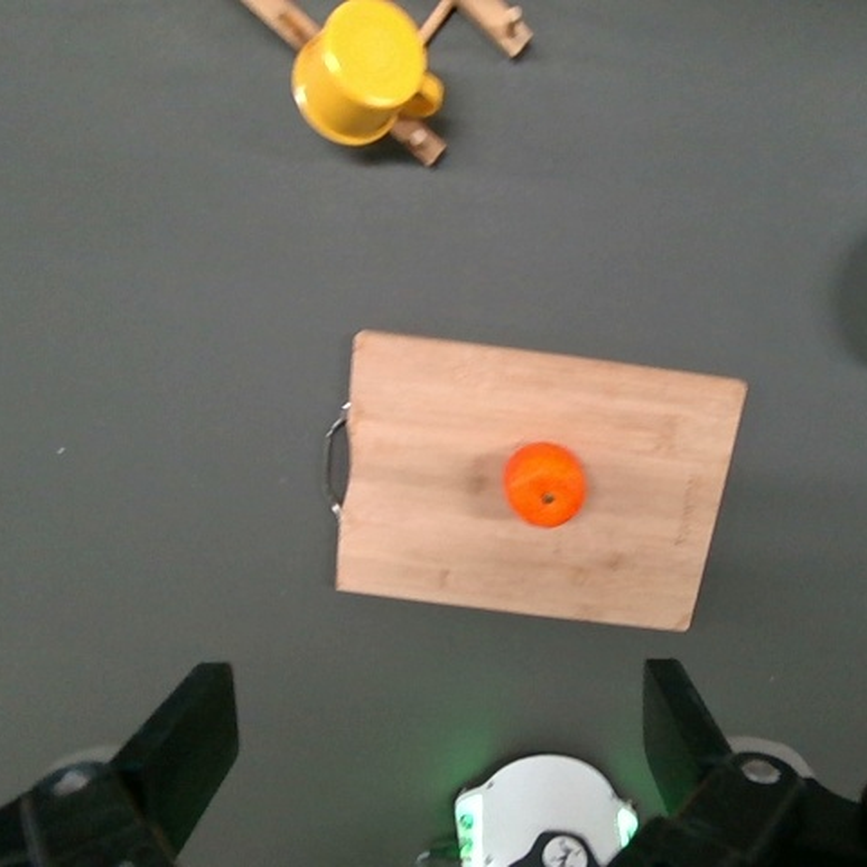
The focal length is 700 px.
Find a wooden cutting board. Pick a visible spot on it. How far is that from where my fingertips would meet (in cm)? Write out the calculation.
Where the fingertips would meet: at (441, 705), depth: about 16.4 cm
Wooden cutting board: at (441, 410), depth: about 59.5 cm
Ahead = object depth - fingertip depth = 59.5 - 16.4 = 43.1 cm
Right of the fingertips: about -2.7 cm
Down from the fingertips: about -8.8 cm
Straight-line distance = sqrt(ahead^2 + right^2 + down^2) = sqrt(43.1^2 + (-2.7)^2 + (-8.8)^2) = 44.1 cm
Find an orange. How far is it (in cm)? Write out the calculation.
Location: (542, 470)
Edges: (545, 443), (545, 526)
Span in the image = 526 - 443 = 83 px
Real span: about 6.8 cm
Depth = focal length * real span / span in the image = 700 * 6.8 / 83 = 57.3 cm
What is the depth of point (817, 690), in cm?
67.8
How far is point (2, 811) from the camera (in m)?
0.106
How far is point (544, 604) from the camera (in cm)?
64.4
